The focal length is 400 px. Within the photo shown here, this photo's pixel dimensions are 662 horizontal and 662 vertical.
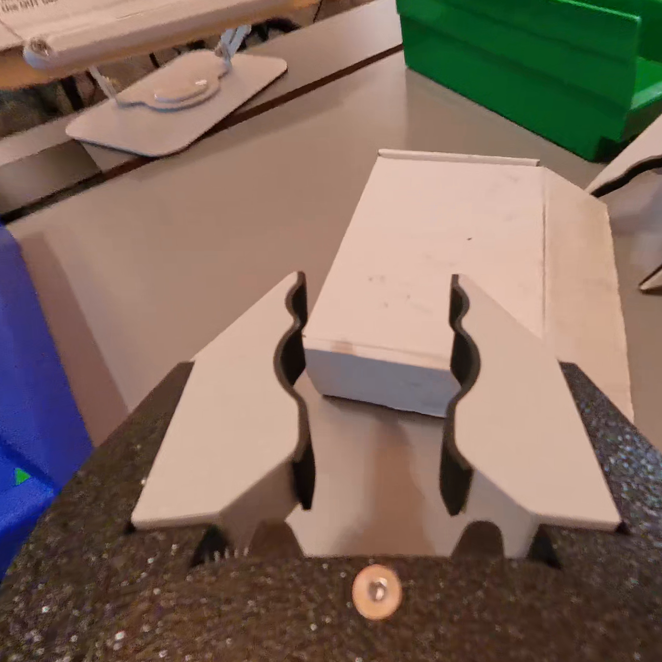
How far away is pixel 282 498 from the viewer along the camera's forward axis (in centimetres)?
7.2

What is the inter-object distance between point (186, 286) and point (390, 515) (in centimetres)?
20.7

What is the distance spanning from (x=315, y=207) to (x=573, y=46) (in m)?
0.220

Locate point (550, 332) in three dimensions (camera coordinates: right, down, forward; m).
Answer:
(0.097, 0.001, 0.164)

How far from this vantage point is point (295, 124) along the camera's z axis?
40.7cm

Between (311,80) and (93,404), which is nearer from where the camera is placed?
(93,404)

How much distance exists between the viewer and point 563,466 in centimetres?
6.6

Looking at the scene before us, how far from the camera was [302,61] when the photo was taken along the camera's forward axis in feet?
1.632

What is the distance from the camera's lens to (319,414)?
0.219m

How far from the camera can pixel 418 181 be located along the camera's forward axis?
235 millimetres

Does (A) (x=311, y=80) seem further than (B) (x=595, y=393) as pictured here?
Yes

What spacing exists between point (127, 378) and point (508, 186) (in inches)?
9.97

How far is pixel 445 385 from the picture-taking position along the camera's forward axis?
16.9cm

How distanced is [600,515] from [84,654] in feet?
0.234

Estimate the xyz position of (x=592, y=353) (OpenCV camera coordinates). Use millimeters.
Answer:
(117, 10, 164)

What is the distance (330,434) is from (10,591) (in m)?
0.158

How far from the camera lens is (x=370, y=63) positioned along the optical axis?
0.479 m

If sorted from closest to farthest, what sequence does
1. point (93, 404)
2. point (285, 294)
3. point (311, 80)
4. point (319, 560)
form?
point (319, 560)
point (285, 294)
point (93, 404)
point (311, 80)

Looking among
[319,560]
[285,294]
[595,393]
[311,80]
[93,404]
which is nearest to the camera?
[319,560]

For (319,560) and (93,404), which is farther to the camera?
(93,404)

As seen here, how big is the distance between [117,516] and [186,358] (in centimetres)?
19.8

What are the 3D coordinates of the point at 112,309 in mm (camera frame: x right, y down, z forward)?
(-146, -15, 294)

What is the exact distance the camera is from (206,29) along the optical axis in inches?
13.73
